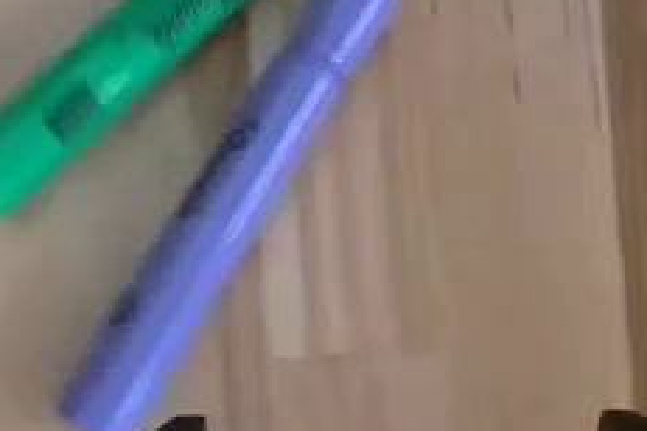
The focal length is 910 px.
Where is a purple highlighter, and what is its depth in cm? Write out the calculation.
Position in the image: (138, 348)
Edges: (203, 176), (270, 217)
Size in the image = √((270 - 203)² + (217 - 176)²) = 79 px
True size ≈ 1.7 cm
Distance = focal length × true size / size in the image = 910 × 1.7 / 79 = 19.6 cm
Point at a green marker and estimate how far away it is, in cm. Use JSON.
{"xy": [147, 37], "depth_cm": 18.9}
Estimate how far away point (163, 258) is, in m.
0.192
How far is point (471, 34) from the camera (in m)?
0.216
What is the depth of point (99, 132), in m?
0.201
